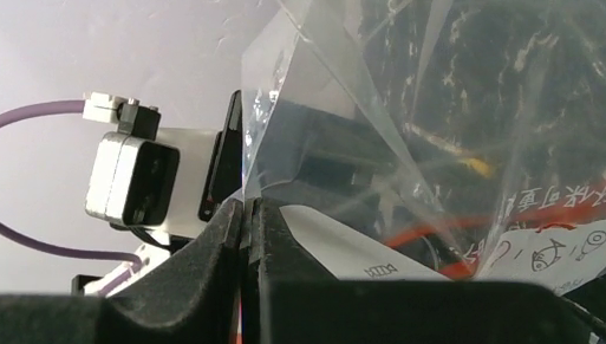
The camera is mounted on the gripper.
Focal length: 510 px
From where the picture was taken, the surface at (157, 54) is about 731 mm away.
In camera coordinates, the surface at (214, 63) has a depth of 759 mm.
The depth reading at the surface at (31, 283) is 784 mm.
